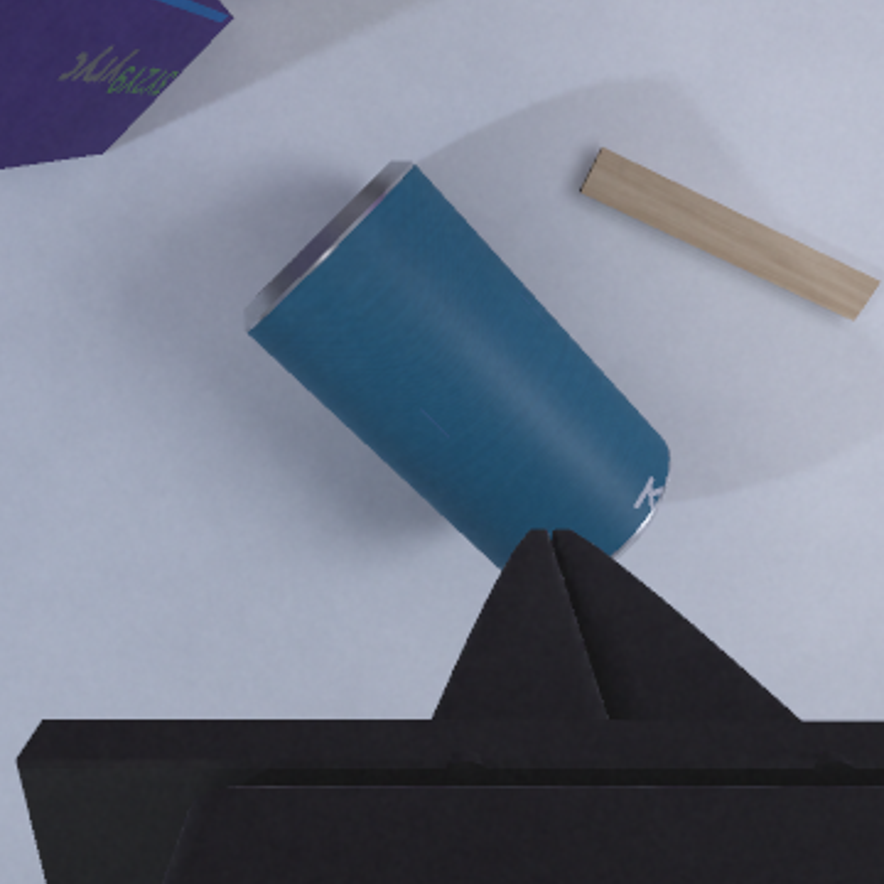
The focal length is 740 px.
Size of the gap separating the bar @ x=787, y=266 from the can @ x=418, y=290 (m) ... 0.036
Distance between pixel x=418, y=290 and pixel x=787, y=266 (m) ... 0.130
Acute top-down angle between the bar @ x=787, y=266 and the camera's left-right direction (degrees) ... 24
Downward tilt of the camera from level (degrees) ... 65
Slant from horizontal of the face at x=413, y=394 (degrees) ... 6
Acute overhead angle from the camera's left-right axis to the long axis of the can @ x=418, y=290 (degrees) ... 47
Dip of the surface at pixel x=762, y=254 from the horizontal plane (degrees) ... 0
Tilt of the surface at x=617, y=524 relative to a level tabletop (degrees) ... 19
